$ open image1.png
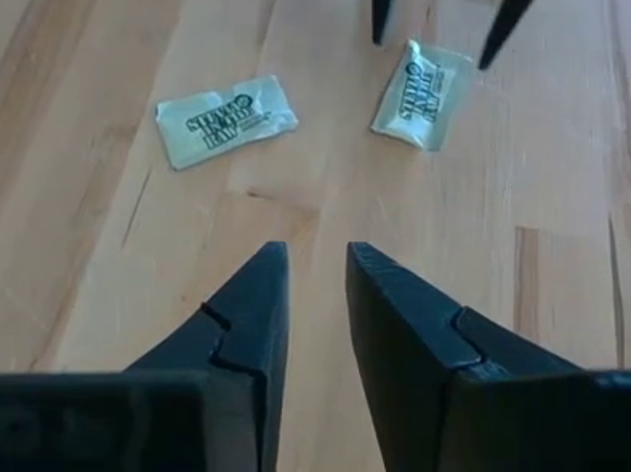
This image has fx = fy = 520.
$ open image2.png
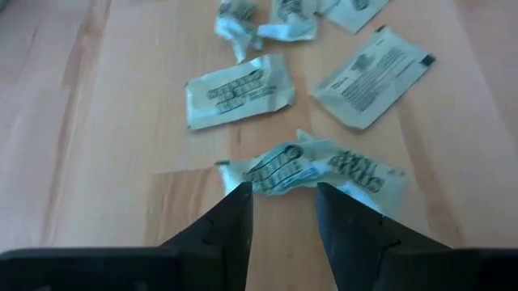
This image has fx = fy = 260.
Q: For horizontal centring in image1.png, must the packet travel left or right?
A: right
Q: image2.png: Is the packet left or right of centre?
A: right
